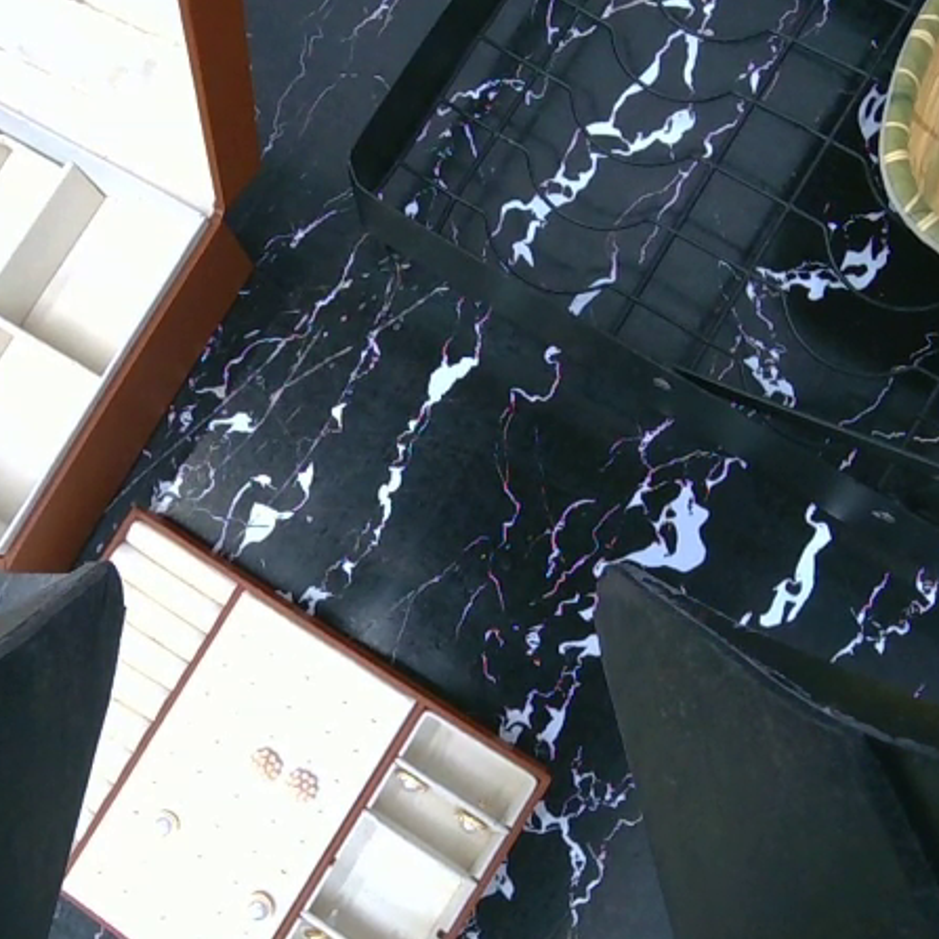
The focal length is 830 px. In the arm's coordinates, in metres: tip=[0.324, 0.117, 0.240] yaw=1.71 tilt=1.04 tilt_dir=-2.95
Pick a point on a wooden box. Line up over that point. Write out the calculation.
Wooden box: at (295, 811)
Going straight down, the gripper lands at: (406, 602)
Error right in the image: about -0.047 m
Error up in the image: about -0.087 m
Image right, in the arm's axes = (cos(yaw), sin(yaw)) = (cos(1.71), sin(1.71)) = (-0.139, 0.990)
Image up, in the arm's axes = (-sin(yaw), cos(yaw)) = (-0.990, -0.139)
Move = error right * image right + error up * image up = -0.047 * (-0.139, 0.990) + (-0.087) * (-0.990, -0.139) = (0.093, -0.034) m
Target = tip + move = (0.324, 0.117) + (0.093, -0.034) = (0.417, 0.083) m
Distance to move = sqrt(0.093^2 + (-0.034)^2) = 0.099 m
Lined up to begin with (within 0.02 m)? 0.099 >= 0.02, so no
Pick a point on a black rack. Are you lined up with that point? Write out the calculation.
Black rack: at (624, 150)
Going straight down, the gripper lands at: (406, 602)
Error right in the image: about 0.107 m
Error up in the image: about 0.211 m
Image right, in the arm's axes = (cos(yaw), sin(yaw)) = (cos(1.71), sin(1.71)) = (-0.139, 0.990)
Image up, in the arm's axes = (-sin(yaw), cos(yaw)) = (-0.990, -0.139)
Move = error right * image right + error up * image up = 0.107 * (-0.139, 0.990) + 0.211 * (-0.990, -0.139) = (-0.224, 0.077) m
Target = tip + move = (0.324, 0.117) + (-0.224, 0.077) = (0.100, 0.194) m
Distance to move = sqrt((-0.224)^2 + 0.077^2) = 0.237 m
Lined up (within 0.02 m)? 0.237 >= 0.02, so no
